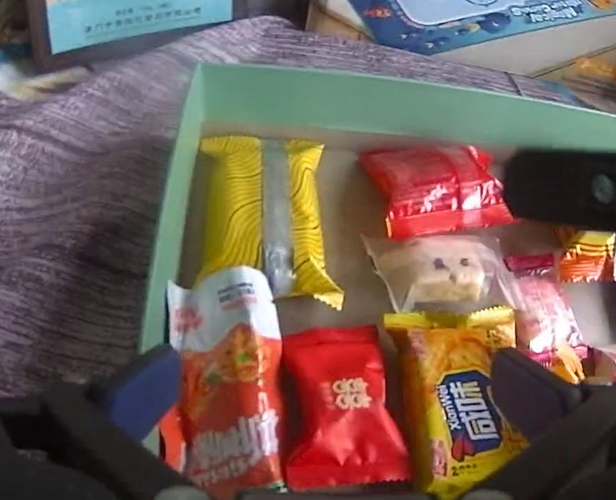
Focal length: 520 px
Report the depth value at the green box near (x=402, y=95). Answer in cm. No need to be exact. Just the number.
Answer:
28
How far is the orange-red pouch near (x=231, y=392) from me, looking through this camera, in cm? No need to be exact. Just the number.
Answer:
20
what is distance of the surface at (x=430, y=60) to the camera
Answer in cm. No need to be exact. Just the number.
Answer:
39
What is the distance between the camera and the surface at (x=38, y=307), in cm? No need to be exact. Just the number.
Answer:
21
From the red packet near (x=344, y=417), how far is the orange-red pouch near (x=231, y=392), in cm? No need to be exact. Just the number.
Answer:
4
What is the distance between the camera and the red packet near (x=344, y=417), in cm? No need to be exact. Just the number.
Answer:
19
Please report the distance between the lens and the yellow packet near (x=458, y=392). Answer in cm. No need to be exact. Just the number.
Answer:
20
